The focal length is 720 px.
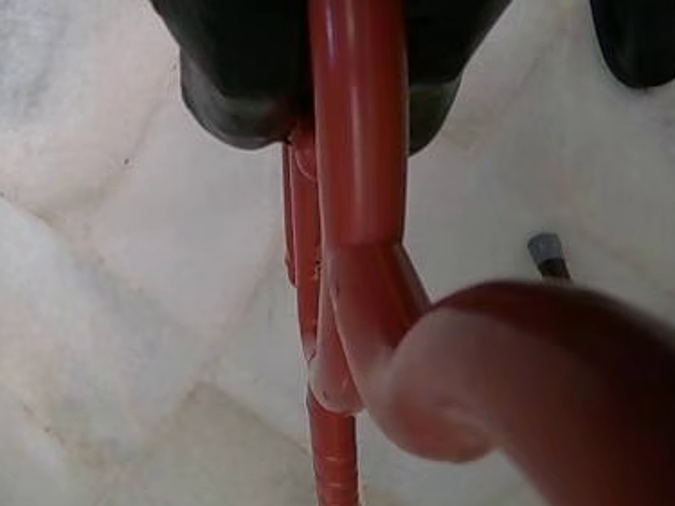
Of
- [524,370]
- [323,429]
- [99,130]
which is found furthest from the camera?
[99,130]

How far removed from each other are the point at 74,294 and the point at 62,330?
0.109 feet

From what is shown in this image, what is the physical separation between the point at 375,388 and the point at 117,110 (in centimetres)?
53.8

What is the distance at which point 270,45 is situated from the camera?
6.5 cm

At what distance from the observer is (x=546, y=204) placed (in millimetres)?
605

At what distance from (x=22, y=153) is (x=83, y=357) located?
17.9 cm

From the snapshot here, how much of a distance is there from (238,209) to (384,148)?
52.9 cm

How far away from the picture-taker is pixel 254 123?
0.08 metres

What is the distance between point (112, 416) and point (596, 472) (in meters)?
0.61

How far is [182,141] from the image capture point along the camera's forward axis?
1.884ft

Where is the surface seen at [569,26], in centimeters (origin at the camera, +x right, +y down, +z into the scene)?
(18.6, -18.3, 58.9)

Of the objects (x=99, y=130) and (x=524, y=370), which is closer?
(x=524, y=370)

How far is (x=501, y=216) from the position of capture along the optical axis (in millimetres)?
604

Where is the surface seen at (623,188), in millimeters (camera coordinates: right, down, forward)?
(232, -54, 609)

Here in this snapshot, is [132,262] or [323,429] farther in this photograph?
[132,262]

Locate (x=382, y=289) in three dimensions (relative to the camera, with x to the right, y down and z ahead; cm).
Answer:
(0.4, 0.3, 7.0)

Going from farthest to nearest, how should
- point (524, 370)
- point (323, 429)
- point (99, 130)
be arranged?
point (99, 130) → point (323, 429) → point (524, 370)

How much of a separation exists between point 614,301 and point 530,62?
562mm

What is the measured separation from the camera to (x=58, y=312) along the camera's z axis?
58.7 centimetres

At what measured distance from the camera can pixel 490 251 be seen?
0.61 m

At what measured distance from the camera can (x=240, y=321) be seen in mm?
601

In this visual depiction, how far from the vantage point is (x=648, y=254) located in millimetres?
619
